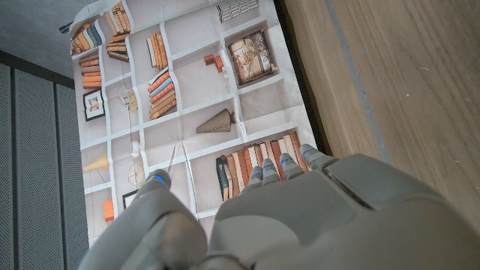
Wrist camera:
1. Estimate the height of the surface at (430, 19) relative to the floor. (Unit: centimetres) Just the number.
0
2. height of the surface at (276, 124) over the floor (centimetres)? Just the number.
12
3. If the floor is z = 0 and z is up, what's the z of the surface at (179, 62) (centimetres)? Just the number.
39
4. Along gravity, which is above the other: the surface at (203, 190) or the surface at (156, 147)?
surface at (156, 147)
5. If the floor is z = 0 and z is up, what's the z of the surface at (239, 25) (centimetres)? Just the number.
16
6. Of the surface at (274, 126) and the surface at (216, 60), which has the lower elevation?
surface at (274, 126)
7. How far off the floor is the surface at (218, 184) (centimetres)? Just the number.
33
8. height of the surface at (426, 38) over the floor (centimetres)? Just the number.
0
